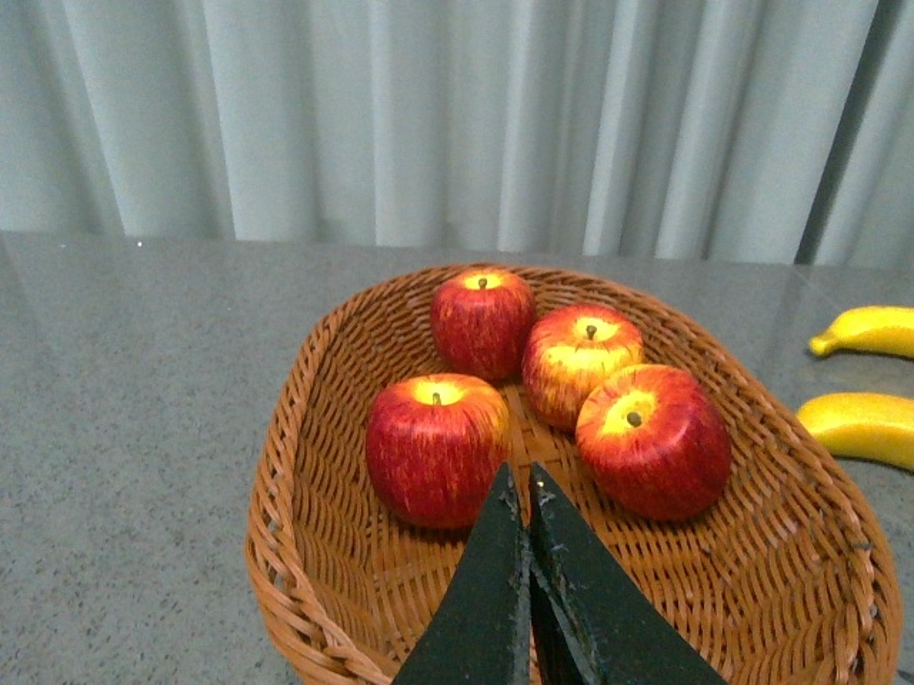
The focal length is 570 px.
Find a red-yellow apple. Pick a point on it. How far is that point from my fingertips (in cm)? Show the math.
Where the fingertips would meet: pixel (506, 470), depth ≈ 10.2 cm
Red-yellow apple: pixel (579, 343), depth ≈ 31.1 cm
Forward = object depth - fingertip depth = 31.1 - 10.2 = 20.9 cm
Right of the fingertips ≈ 5.8 cm
Down from the fingertips ≈ -2.6 cm
Straight-line distance = √(forward² + right² + down²) = √(20.9² + 5.8² + (-2.6)²) = 21.8 cm
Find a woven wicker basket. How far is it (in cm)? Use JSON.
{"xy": [779, 585], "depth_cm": 22.2}
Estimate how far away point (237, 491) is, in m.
0.31
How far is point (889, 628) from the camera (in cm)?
17.7
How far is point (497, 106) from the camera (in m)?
0.60
